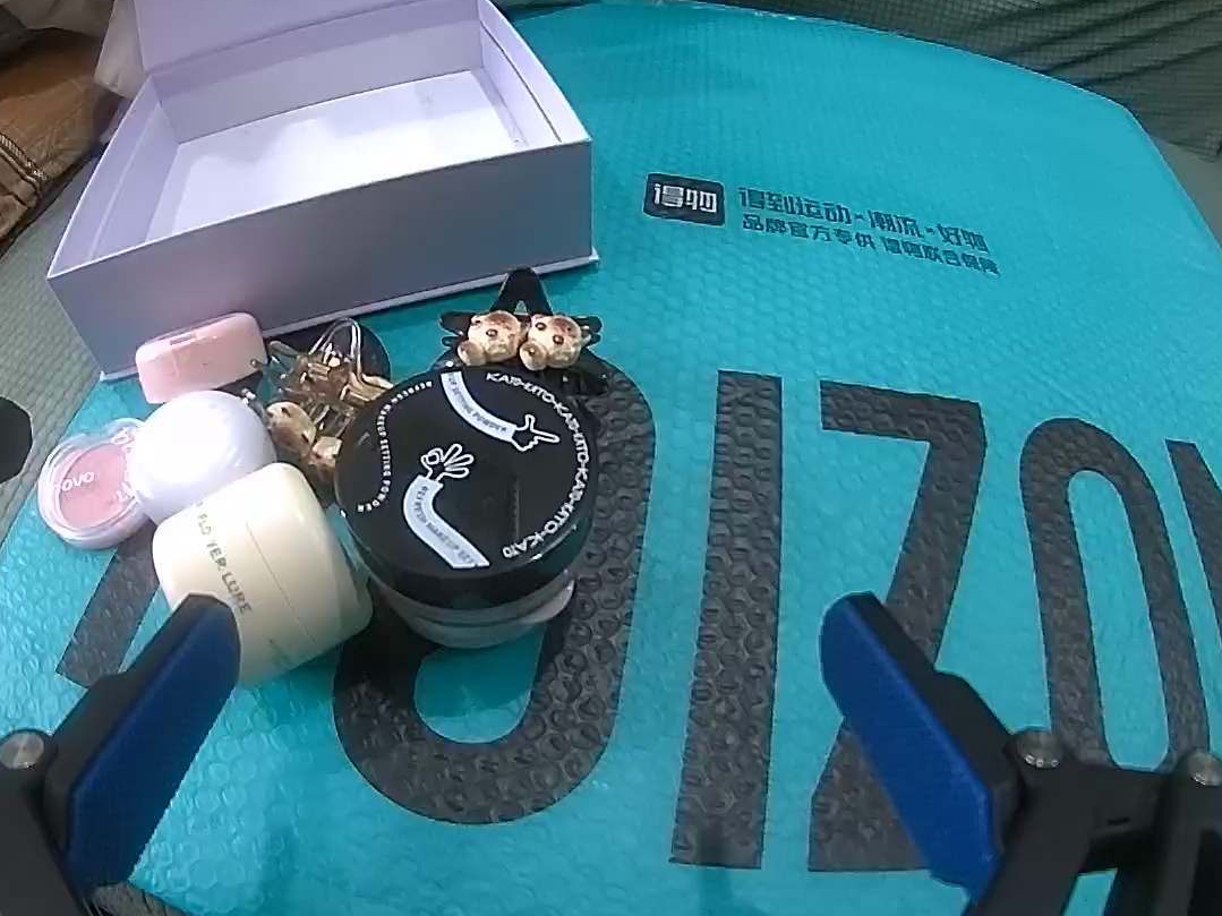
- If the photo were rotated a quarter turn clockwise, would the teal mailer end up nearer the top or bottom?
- bottom
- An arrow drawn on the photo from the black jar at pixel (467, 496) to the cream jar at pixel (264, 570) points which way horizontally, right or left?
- left
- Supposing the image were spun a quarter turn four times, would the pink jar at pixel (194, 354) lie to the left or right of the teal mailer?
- left
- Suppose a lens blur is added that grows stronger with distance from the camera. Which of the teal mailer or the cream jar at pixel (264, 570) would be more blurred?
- the teal mailer
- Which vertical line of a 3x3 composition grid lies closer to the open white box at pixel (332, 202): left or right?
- left
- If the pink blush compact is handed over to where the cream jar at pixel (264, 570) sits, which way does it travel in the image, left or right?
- right
